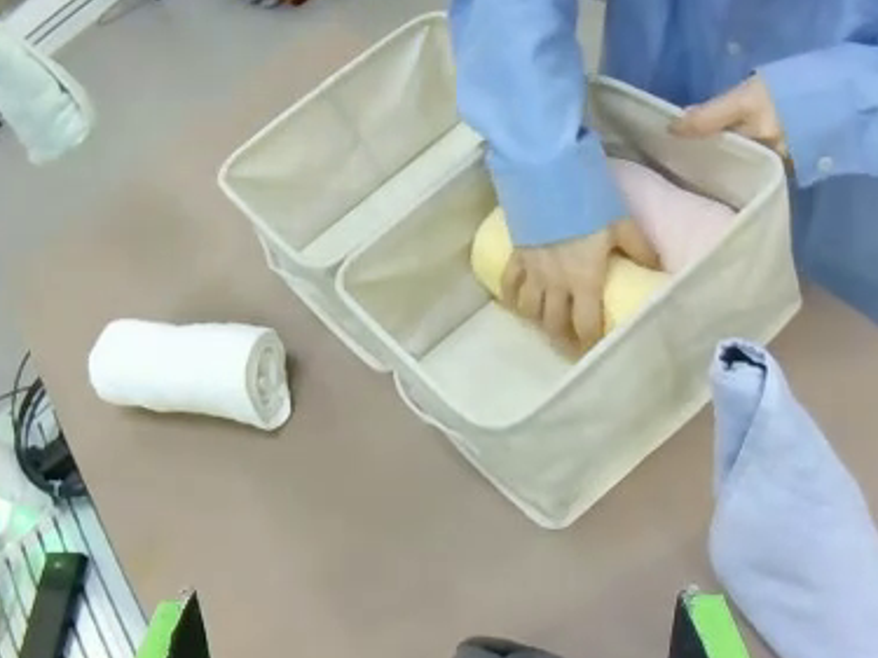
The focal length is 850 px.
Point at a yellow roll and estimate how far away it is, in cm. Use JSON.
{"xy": [623, 277], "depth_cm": 60.8}
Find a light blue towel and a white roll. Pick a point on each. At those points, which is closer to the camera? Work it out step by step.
Light blue towel: at (801, 558), depth ≈ 43.0 cm
White roll: at (214, 366), depth ≈ 72.5 cm
Comparison: 43.0 < 72.5
Answer: light blue towel
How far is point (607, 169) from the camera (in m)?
0.59
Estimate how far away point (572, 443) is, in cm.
54.3
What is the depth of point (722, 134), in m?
0.56
